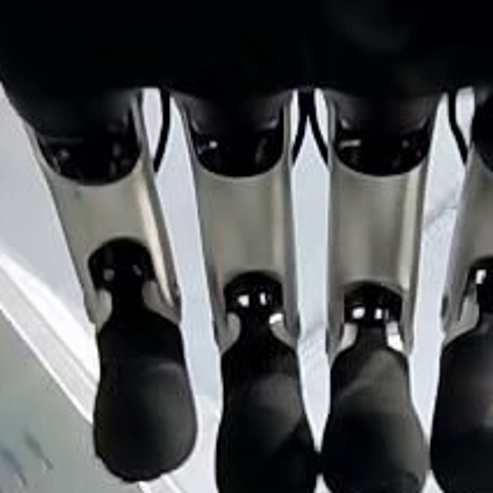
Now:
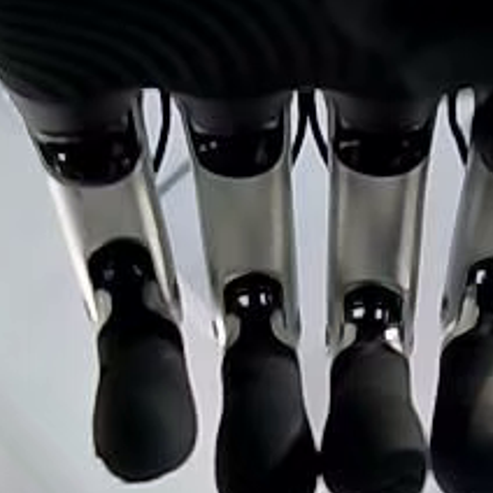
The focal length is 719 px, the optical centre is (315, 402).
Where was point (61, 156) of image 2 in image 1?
on the gripper
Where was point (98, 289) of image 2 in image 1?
on the gripper
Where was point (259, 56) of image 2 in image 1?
on the gripper
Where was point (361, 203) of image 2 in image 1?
on the gripper
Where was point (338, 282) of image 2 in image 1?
on the gripper
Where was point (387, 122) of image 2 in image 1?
on the gripper
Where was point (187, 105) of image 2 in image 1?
on the gripper
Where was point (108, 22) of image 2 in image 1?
on the gripper
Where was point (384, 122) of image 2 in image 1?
on the gripper
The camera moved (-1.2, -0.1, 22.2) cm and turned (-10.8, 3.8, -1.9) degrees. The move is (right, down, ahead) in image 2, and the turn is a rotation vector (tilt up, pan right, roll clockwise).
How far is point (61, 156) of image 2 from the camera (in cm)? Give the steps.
Match in image 1: it moves with the camera, so can't triangulate
Depth by eye ≈ 10.9 cm
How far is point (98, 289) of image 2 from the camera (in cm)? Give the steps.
Match in image 1: it moves with the camera, so can't triangulate
Depth by eye ≈ 12.5 cm
